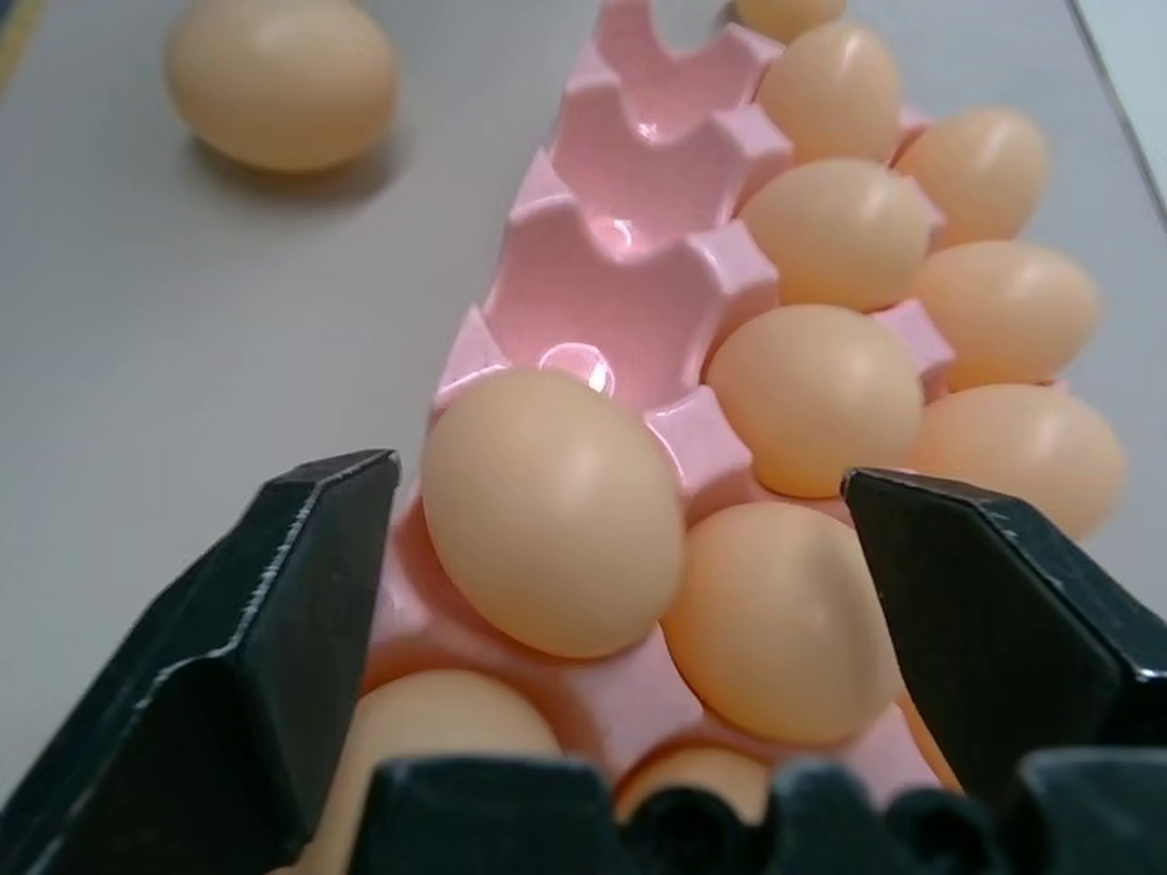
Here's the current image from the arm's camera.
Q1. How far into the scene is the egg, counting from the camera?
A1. 4.0 inches.

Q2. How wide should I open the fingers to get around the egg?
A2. 1.6 inches.

